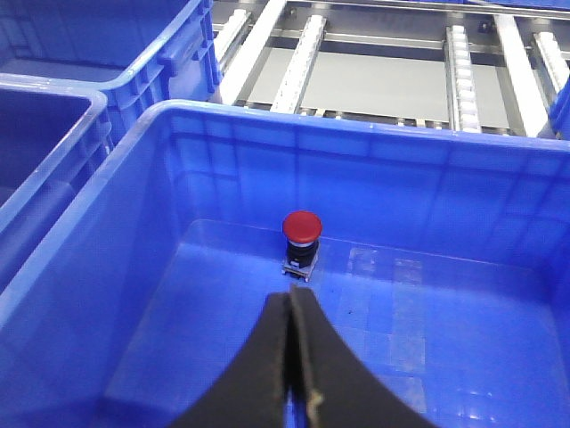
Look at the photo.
the red button lateral offset from jaws (centimetres; use signs: + is right): 1.3
the blue bin at [440, 280] lateral offset from jaws (centimetres; count right as positive): 16.3
the blue bin at [440, 280] z-depth (centimetres): 46.8
the red button camera range (centimetres): 42.7
